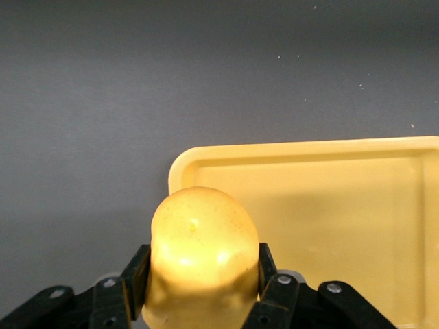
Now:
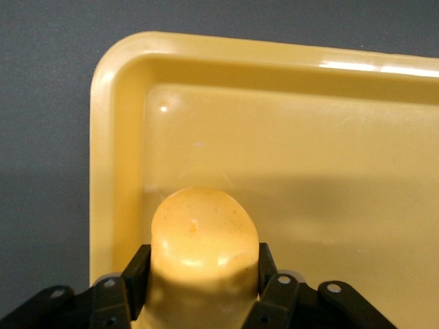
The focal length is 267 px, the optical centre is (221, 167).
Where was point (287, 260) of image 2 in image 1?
[288, 264]
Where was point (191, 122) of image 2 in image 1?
[220, 187]
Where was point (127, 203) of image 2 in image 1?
hidden
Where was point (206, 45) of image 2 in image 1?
[225, 150]
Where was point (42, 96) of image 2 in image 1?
[134, 183]
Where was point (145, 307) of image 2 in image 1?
moved
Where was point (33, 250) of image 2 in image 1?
hidden
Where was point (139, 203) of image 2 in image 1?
hidden
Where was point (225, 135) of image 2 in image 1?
[240, 193]
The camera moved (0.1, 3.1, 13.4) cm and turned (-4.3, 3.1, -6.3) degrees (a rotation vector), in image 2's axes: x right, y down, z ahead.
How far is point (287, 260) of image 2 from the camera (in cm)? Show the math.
In image 1: (288, 264)
Lens distortion: small
With the camera's turn undone = (288, 264) rotated by (4.3, -3.1, 6.3) degrees = (262, 247)
Shift in x = 262 - 287 = -25 px
Pixels from centre = 262 - 221 = 41 px
Depth = (focal length * move right - pixels from centre * move ahead) / shift = (267 * 0.1 - 41 * 13.4) / (-25) = (26.7 - 549.4) / (-25) = -522.7 / (-25) = 20.9 cm
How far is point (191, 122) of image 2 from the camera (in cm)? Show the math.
In image 1: (220, 187)
Lens distortion: small
With the camera's turn undone = (220, 187) rotated by (4.3, -3.1, 6.3) degrees = (204, 166)
Shift in y = 166 - 122 = 44 px
Pixels from centre = 166 - 167 = -1 px
Depth = (focal length * move down - pixels from centre * move ahead) / shift = (267 * 3.1 - (-1) * 13.4) / 44 = (827.7 - (-13.4)) / 44 = 841.1 / 44 = 19.1 cm
